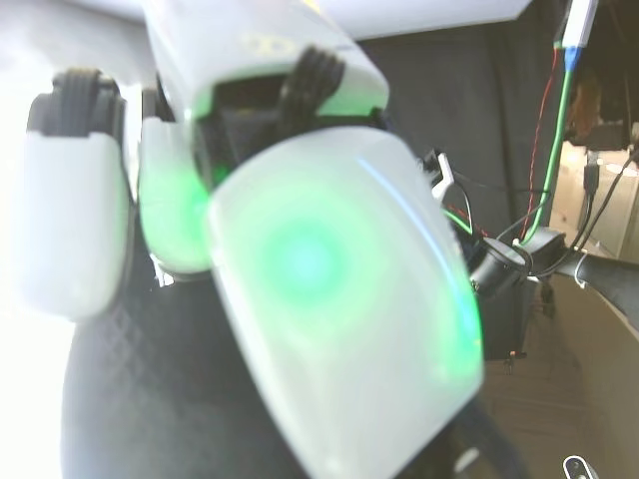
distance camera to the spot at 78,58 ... 15 in
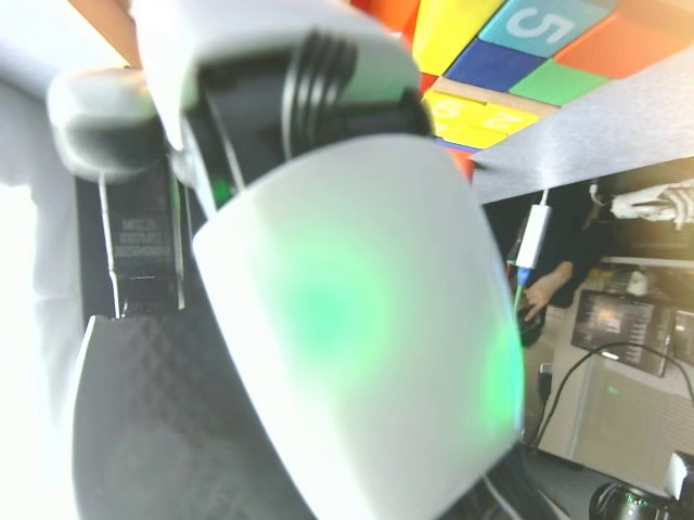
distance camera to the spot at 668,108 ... 8 in
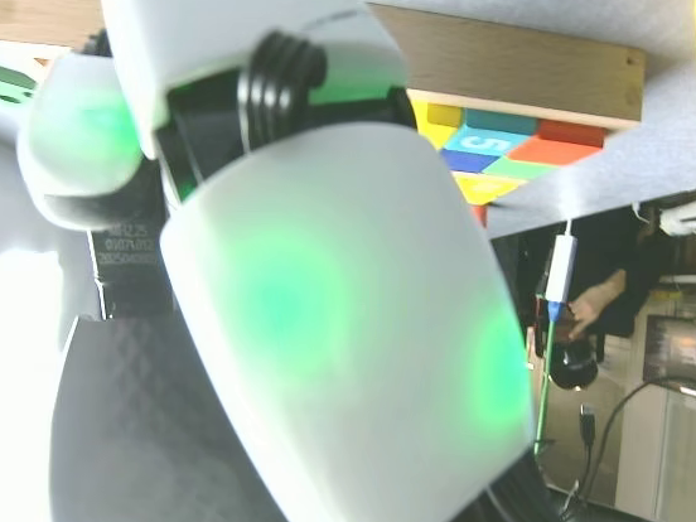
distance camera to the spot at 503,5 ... 5 in
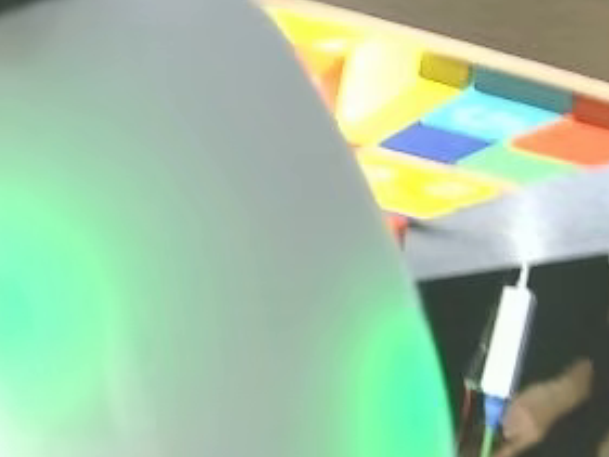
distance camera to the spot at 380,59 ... 9 in
